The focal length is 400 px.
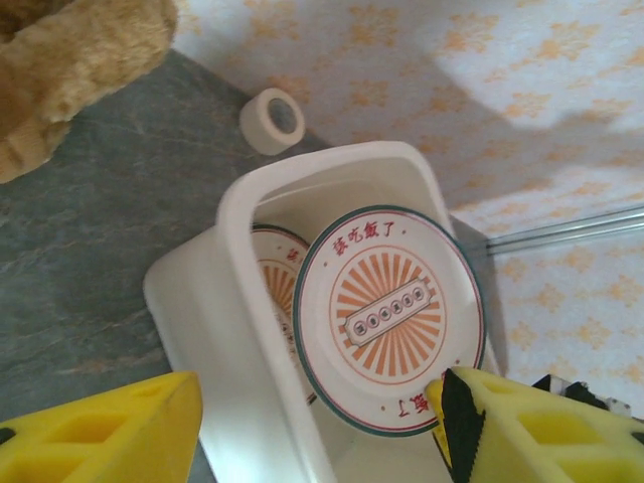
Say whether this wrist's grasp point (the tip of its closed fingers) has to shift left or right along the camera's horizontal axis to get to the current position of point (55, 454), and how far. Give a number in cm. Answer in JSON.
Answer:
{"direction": "left", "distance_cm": 4.1}

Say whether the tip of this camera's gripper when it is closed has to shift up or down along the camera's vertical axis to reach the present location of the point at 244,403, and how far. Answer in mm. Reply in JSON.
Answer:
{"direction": "down", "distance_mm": 67}

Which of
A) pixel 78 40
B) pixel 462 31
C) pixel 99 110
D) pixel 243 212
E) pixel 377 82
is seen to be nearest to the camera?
pixel 243 212

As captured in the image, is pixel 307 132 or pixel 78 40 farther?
pixel 307 132

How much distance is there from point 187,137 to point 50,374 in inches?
9.34

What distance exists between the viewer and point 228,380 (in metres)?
0.258

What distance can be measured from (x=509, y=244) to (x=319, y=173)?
73.4 cm

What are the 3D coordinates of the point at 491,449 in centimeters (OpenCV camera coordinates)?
(3.0, 3.6, 6.8)

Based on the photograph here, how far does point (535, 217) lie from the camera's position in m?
0.770

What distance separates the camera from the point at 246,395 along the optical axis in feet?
0.801

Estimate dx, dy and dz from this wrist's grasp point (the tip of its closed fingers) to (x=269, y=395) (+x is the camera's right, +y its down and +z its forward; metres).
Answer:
(-0.026, 0.045, 0.111)

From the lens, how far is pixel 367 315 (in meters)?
0.313

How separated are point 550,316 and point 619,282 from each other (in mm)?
132

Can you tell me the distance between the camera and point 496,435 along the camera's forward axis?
66 mm

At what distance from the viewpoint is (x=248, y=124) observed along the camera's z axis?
43.6 centimetres

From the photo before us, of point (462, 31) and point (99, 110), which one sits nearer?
point (99, 110)

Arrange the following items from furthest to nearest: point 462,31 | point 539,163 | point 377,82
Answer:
point 539,163 → point 377,82 → point 462,31

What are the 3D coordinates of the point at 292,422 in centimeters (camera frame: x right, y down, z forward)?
(-1.2, 9.0, 19.8)

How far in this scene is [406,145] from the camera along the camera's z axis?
1.081 feet

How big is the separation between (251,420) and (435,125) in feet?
1.382

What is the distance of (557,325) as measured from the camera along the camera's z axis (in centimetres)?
77.2

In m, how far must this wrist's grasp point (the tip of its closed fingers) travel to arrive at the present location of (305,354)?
0.184

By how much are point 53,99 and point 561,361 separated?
0.872m

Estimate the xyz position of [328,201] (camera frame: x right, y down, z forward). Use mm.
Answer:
(11, -40, 387)

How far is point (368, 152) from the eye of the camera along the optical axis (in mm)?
288

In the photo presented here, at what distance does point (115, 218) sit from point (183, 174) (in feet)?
0.264
